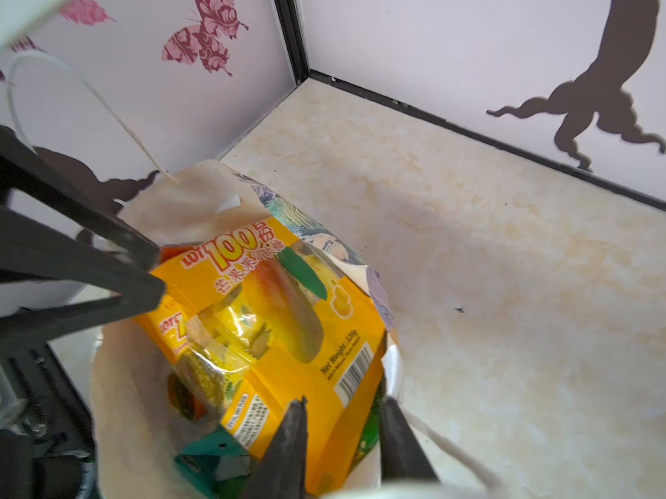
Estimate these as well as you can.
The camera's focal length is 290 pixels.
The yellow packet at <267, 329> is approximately 161 mm in width.
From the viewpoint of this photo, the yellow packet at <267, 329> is 188 mm away.
